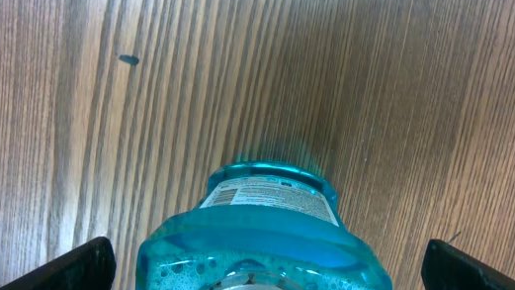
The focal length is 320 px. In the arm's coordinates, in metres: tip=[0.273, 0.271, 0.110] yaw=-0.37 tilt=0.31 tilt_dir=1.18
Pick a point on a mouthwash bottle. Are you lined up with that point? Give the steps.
Mouthwash bottle: at (257, 255)
Spot straight below the gripper: (268, 254)
Gap right in the image ≈ -0.003 m
Gap up in the image ≈ 0.004 m
Image right, in the arm's axes = (cos(yaw), sin(yaw)) = (cos(-0.37), sin(-0.37)) = (0.932, -0.362)
Image up, in the arm's axes = (-sin(yaw), cos(yaw)) = (0.362, 0.932)
Move = gap right × image right + gap up × image up = -0.003 × (0.932, -0.362) + 0.004 × (0.362, 0.932) = (-0.001, 0.005) m
Target = tip + move = (0.273, 0.271) + (-0.001, 0.005) = (0.272, 0.276) m
Length of the move = √((-0.001)² + 0.005²) = 0.005 m
Lined up (within 0.02 m)? 0.005 < 0.02, so yes
